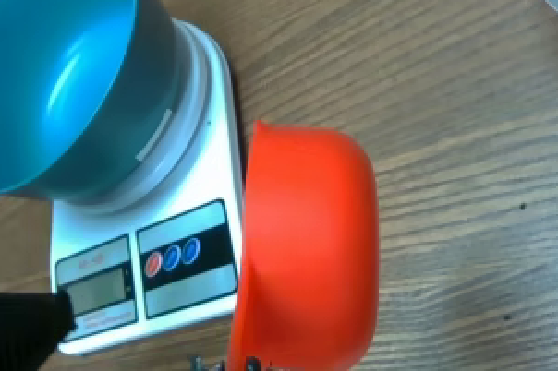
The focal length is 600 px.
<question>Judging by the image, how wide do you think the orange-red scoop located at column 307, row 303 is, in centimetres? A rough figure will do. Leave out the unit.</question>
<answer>3</answer>
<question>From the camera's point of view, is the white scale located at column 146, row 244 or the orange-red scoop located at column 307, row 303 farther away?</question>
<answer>white scale</answer>
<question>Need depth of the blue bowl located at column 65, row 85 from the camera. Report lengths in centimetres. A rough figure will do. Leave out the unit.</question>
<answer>43</answer>
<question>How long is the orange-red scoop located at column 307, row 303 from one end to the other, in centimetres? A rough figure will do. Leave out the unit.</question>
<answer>5</answer>
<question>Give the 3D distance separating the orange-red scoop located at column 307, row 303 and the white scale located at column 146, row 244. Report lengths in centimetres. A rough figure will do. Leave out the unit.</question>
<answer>26</answer>
